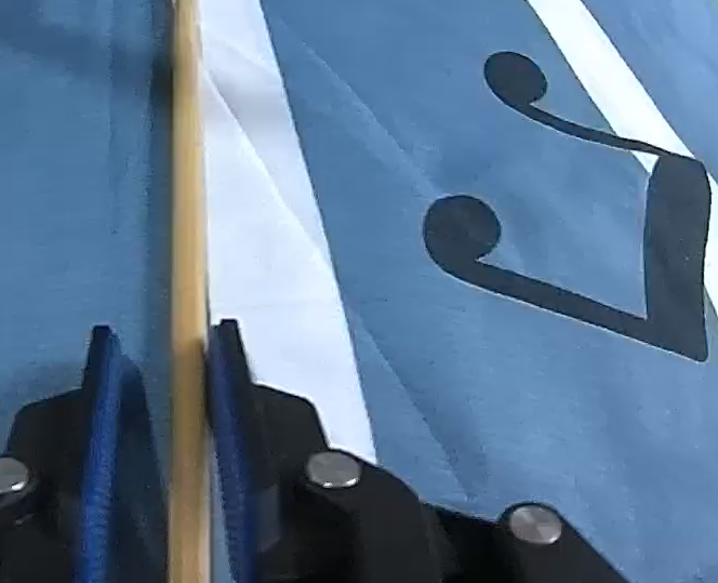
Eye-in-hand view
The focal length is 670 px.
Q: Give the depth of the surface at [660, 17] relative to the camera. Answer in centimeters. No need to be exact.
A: 24 centimetres
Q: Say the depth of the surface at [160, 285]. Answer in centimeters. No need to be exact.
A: 14 centimetres
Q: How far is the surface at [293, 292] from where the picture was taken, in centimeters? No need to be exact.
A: 14 centimetres
